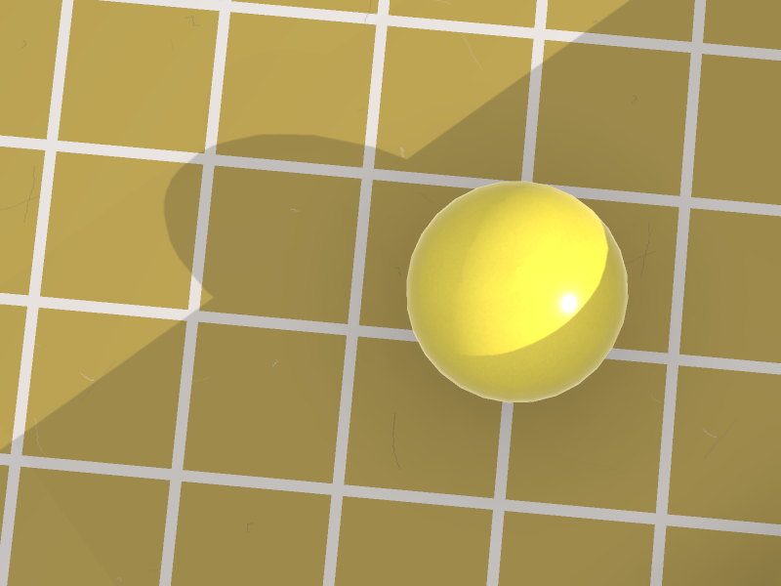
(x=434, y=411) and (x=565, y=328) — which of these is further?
(x=434, y=411)

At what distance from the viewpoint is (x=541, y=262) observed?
71.7cm

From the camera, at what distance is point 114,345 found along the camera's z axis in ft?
2.528

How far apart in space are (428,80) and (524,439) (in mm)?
101

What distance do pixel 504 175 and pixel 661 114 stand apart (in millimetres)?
45

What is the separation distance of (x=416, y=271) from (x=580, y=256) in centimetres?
4.3

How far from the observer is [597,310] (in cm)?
72.4

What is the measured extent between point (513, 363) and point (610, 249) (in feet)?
0.128

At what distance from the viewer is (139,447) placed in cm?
76.6

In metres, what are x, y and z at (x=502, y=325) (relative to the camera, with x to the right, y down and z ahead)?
(0.028, 0.008, 0.717)

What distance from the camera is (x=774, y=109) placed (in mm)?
781

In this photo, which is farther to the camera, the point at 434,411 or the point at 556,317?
the point at 434,411

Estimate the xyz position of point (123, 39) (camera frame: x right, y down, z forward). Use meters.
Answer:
(-0.072, -0.068, 0.785)

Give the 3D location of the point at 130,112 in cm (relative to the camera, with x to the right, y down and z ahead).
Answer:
(-7.0, -4.8, 78.1)

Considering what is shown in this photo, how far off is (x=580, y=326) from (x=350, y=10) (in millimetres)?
121

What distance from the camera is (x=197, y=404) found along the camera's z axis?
76.8 cm

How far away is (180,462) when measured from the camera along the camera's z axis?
76.5 centimetres

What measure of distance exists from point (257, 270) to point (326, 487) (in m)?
0.061

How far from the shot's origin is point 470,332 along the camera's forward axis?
0.720 metres

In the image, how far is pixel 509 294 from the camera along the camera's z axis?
2.348 feet
